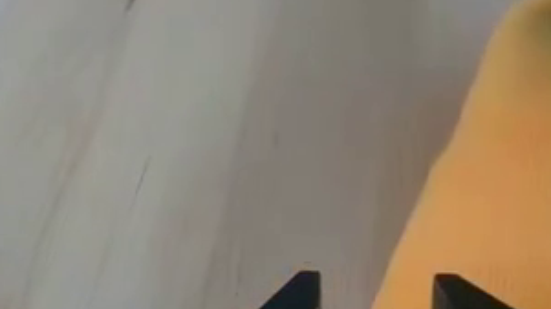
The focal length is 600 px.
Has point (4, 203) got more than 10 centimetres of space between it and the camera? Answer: Yep.
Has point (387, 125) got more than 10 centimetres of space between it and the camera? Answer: Yep.
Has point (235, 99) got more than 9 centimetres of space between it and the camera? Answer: Yep.
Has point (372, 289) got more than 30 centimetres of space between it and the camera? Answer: Nope.
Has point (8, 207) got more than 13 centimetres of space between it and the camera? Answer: Yep.
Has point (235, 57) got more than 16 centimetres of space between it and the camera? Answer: Yep.
